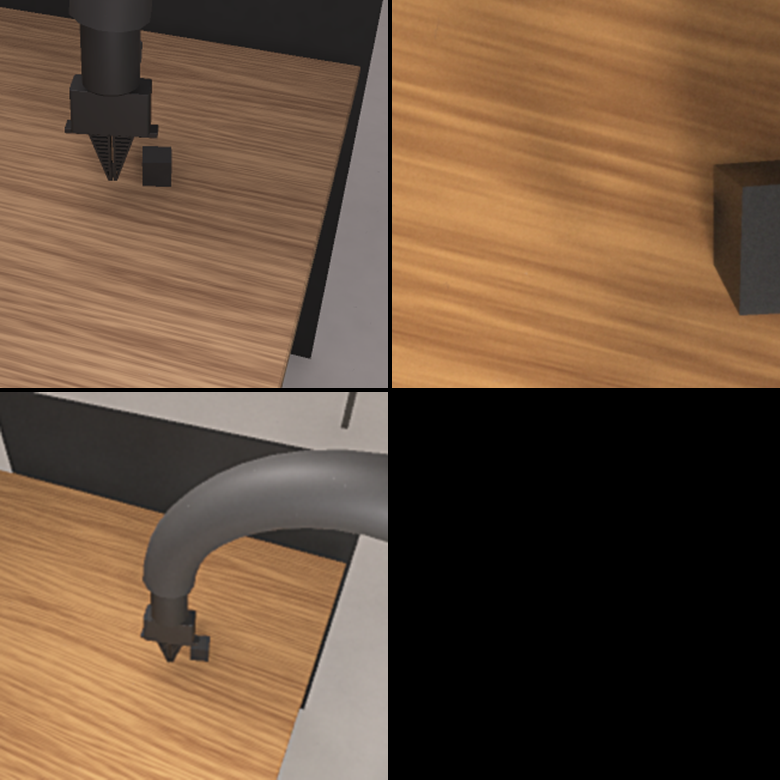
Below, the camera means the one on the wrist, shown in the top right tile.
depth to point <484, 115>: 12.0 centimeters
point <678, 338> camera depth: 13.0 centimeters
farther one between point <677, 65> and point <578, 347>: Point <578, 347>
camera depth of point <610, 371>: 13.6 centimeters
